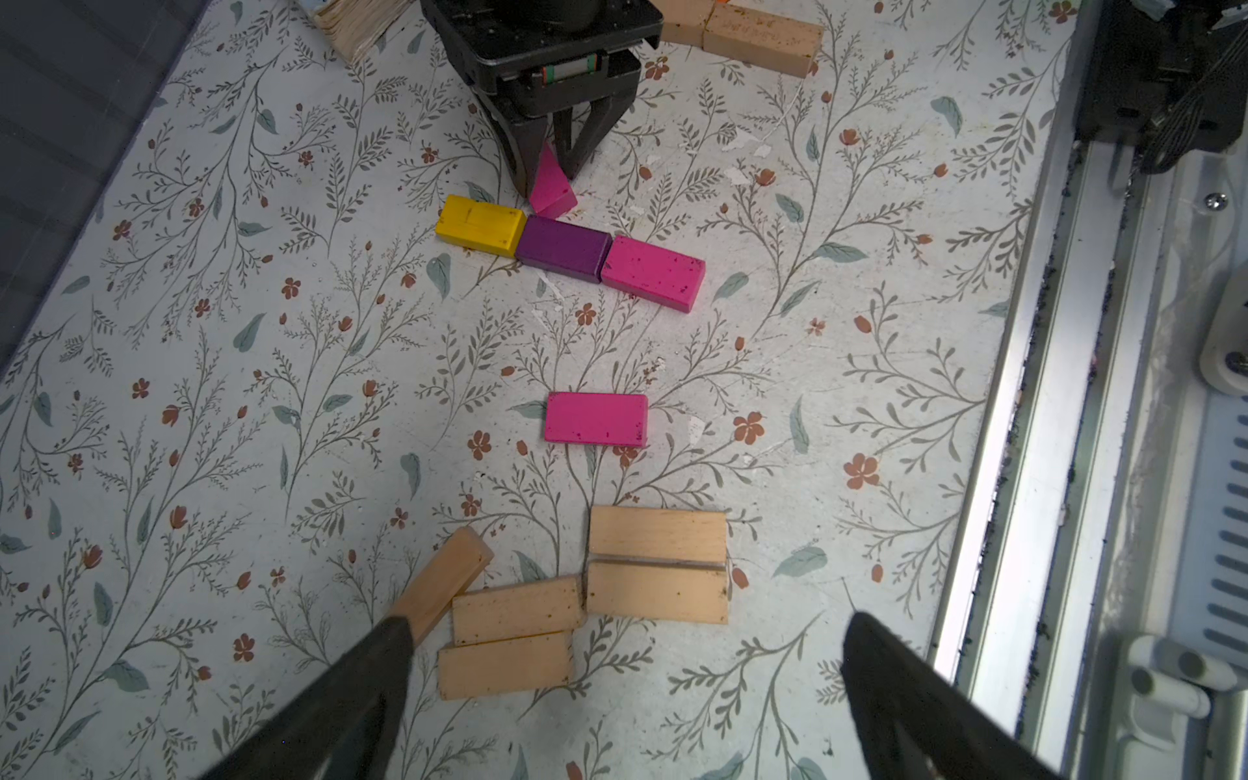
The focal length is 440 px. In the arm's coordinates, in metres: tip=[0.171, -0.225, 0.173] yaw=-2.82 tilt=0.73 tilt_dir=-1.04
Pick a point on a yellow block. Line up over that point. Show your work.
Yellow block: at (478, 225)
Where the gripper would land: (675, 556)
Offset right in the picture ≈ -0.126 m
Offset up in the picture ≈ 0.198 m
Picture right, in the arm's axes = (cos(yaw), sin(yaw)) = (cos(-2.82), sin(-2.82)) = (-0.949, -0.316)
Picture up, in the arm's axes = (-sin(yaw), cos(yaw)) = (0.316, -0.949)
Move = offset right × picture right + offset up × picture up = -0.126 × (-0.949, -0.316) + 0.198 × (0.316, -0.949) = (0.182, -0.148) m
Goal = tip + move = (0.171, -0.225) + (0.182, -0.148) = (0.353, -0.373) m
Distance to move = √(0.182² + (-0.148)²) = 0.235 m
Already lined up (within 0.02 m)? 0.235 ≥ 0.02, so no
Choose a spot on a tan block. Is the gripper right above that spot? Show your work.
Tan block: at (513, 664)
Where the gripper would land: (675, 556)
Offset right in the picture ≈ -0.089 m
Offset up in the picture ≈ -0.053 m
Picture right, in the arm's axes = (cos(yaw), sin(yaw)) = (cos(-2.82), sin(-2.82)) = (-0.949, -0.316)
Picture up, in the arm's axes = (-sin(yaw), cos(yaw)) = (0.316, -0.949)
Move = offset right × picture right + offset up × picture up = -0.089 × (-0.949, -0.316) + (-0.053) × (0.316, -0.949) = (0.068, 0.078) m
Goal = tip + move = (0.171, -0.225) + (0.068, 0.078) = (0.239, -0.147) m
Distance to move = √(0.068² + 0.078²) = 0.103 m
Lined up (within 0.02 m)? 0.103 ≥ 0.02, so no
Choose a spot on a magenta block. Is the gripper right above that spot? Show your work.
Magenta block: at (587, 418)
Where the gripper would land: (675, 556)
Offset right in the picture ≈ -0.050 m
Offset up in the picture ≈ 0.072 m
Picture right, in the arm's axes = (cos(yaw), sin(yaw)) = (cos(-2.82), sin(-2.82)) = (-0.949, -0.316)
Picture up, in the arm's axes = (-sin(yaw), cos(yaw)) = (0.316, -0.949)
Move = offset right × picture right + offset up × picture up = -0.050 × (-0.949, -0.316) + 0.072 × (0.316, -0.949) = (0.070, -0.053) m
Goal = tip + move = (0.171, -0.225) + (0.070, -0.053) = (0.241, -0.278) m
Distance to move = √(0.070² + (-0.053)²) = 0.088 m
Lined up (within 0.02 m)? 0.088 ≥ 0.02, so no
